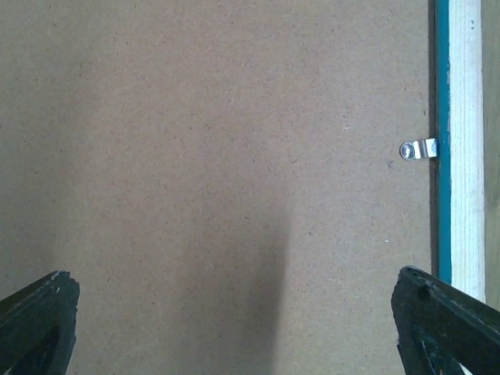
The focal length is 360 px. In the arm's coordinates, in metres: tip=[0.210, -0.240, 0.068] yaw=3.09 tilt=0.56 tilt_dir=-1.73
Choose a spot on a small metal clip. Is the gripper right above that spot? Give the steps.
Small metal clip: at (413, 150)
Spot straight below the gripper: (225, 257)
Offset right in the picture: about 0.088 m
Offset up in the picture: about 0.047 m
Picture right, in the arm's axes = (cos(yaw), sin(yaw)) = (cos(3.09), sin(3.09)) = (-0.999, 0.052)
Picture up, in the arm's axes = (-sin(yaw), cos(yaw)) = (-0.052, -0.999)
Move = offset right * picture right + offset up * picture up = 0.088 * (-0.999, 0.052) + 0.047 * (-0.052, -0.999) = (-0.090, -0.042) m
New position = tip + move = (0.210, -0.240) + (-0.090, -0.042) = (0.120, -0.282) m
Length of the move = sqrt((-0.090)^2 + (-0.042)^2) = 0.099 m
Lined up (within 0.02 m)? 0.099 >= 0.02, so no
